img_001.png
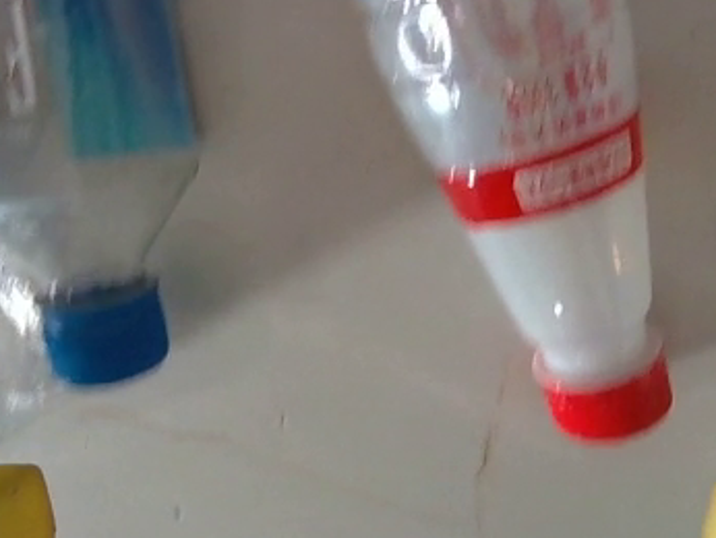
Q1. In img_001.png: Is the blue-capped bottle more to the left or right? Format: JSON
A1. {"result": "left"}

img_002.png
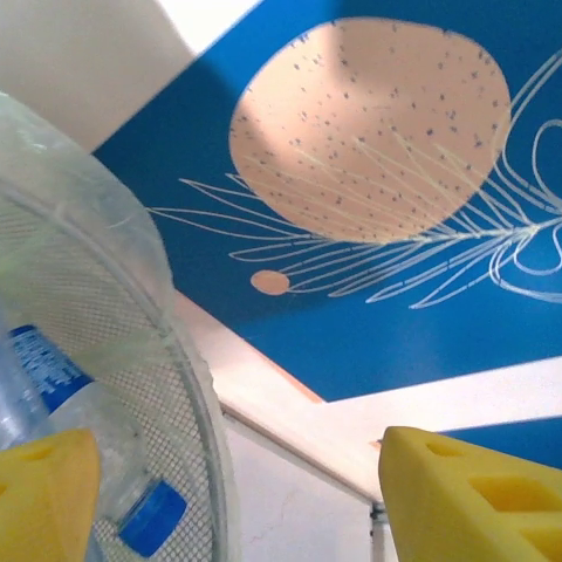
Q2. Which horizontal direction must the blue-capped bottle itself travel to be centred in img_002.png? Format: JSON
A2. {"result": "right"}

